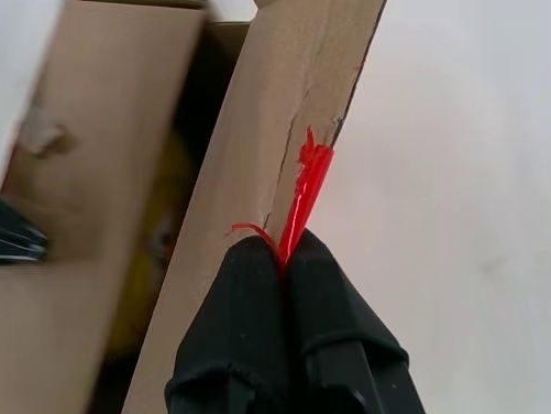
Question: So is the surface at [12, 226] further from the camera than 2.5 in, would you say?
[A] No
[B] Yes
Answer: B

Question: What depth would a depth sensor at the camera report for the surface at [322, 294]?
[A] 2.6 in
[B] 5.0 in
Answer: A

Question: Tell me which of the surface at [489, 251] and the surface at [316, 349] is more distant from the lens.
[A] the surface at [489, 251]
[B] the surface at [316, 349]
Answer: A

Question: From the camera, how far is the surface at [305, 242]?
[A] 1.5 in
[B] 0.7 in
[C] 3.1 in
[D] 6.3 in
Answer: C

Question: What is the depth value of the surface at [301, 33]?
[A] 4.7 in
[B] 2.5 in
Answer: A

